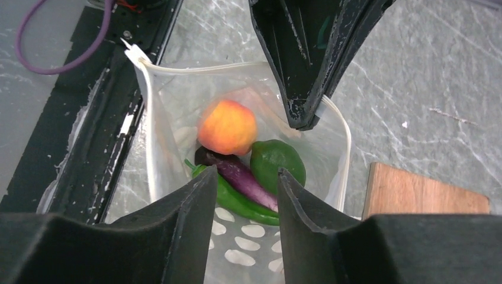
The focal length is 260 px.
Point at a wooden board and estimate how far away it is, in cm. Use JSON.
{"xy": [403, 192], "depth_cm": 41.5}
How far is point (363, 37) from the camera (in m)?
0.143
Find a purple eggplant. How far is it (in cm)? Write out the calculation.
Location: (235, 173)
Endpoints: (233, 187), (246, 167)
Apparent size = sqrt((246 - 233)^2 + (187 - 167)^2) = 24 px
Physical size: about 3.2 cm
Depth = focal length * physical size / apparent size = 260 * 3.2 / 24 = 34.7 cm
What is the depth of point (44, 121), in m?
0.354
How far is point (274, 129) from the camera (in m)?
0.376
